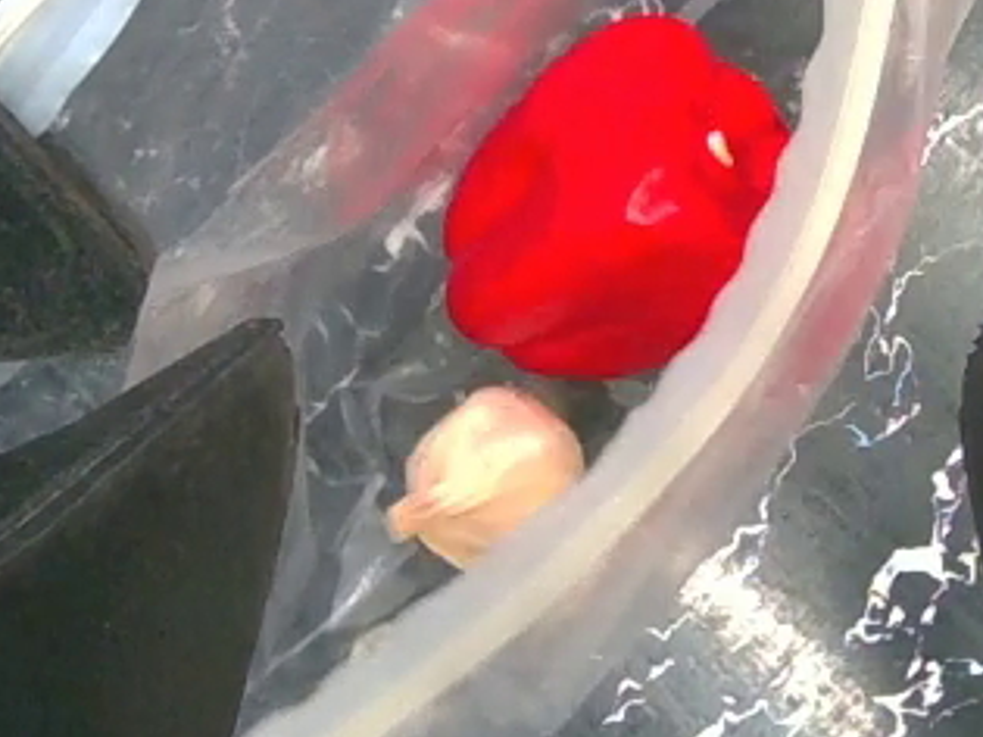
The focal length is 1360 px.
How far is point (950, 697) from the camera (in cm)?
36.0
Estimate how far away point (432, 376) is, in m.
0.390
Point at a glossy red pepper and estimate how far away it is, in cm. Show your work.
Pixel: (603, 195)
Edges: (511, 360), (712, 47)
Size in the image = √((712 − 511)² + (360 − 47)²) = 372 px
Physical size ≈ 9.2 cm
Distance from the camera = focal length × physical size ÷ size in the image = 1360 × 9.2 ÷ 372 = 33.6 cm
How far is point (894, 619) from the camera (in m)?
0.364
